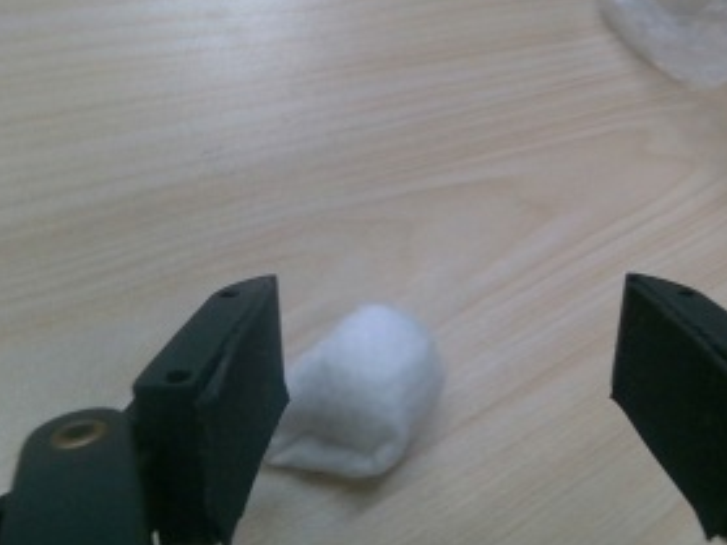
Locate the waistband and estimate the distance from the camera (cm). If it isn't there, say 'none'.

none

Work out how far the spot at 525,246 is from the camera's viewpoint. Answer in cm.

around 18.6cm

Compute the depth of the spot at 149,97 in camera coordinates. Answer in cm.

around 19.1cm

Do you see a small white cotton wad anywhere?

yes

